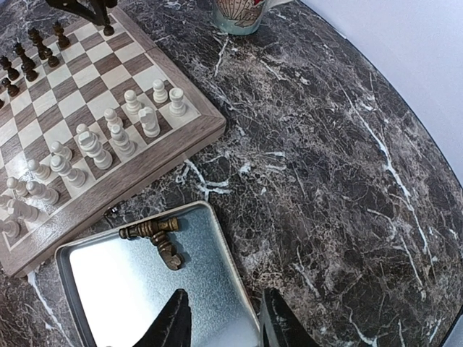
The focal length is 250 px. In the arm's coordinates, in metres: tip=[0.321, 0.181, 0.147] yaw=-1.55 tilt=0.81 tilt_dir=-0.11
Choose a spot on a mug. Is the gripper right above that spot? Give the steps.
Mug: pixel (236, 17)
Going straight down, the gripper lands at: (206, 279)
Gap right in the picture ~ 0.032 m
Gap up in the picture ~ 0.330 m
Picture right, in the arm's axes = (cos(yaw), sin(yaw)) = (cos(-1.55), sin(-1.55)) = (0.021, -1.000)
Picture up, in the arm's axes = (-sin(yaw), cos(yaw)) = (1.000, 0.021)
Move = gap right * picture right + gap up * picture up = 0.032 * (0.021, -1.000) + 0.330 * (1.000, 0.021) = (0.331, -0.025) m
Target = tip + move = (0.321, 0.181) + (0.331, -0.025) = (0.652, 0.156) m
Length of the move = sqrt(0.331**2 + (-0.025)**2) = 0.332 m
Lined up (within 0.02 m)? 0.332 >= 0.02, so no
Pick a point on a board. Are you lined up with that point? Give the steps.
Board: pixel (71, 94)
Going straight down, the gripper lands at: (206, 279)
Gap right in the picture ~ -0.166 m
Gap up in the picture ~ 0.190 m
Picture right, in the arm's axes = (cos(yaw), sin(yaw)) = (cos(-1.55), sin(-1.55)) = (0.021, -1.000)
Picture up, in the arm's axes = (-sin(yaw), cos(yaw)) = (1.000, 0.021)
Move = gap right * picture right + gap up * picture up = -0.166 * (0.021, -1.000) + 0.190 * (1.000, 0.021) = (0.187, 0.170) m
Target = tip + move = (0.321, 0.181) + (0.187, 0.170) = (0.508, 0.351) m
Length of the move = sqrt(0.187**2 + 0.170**2) = 0.253 m
Lined up (within 0.02 m)? 0.253 >= 0.02, so no
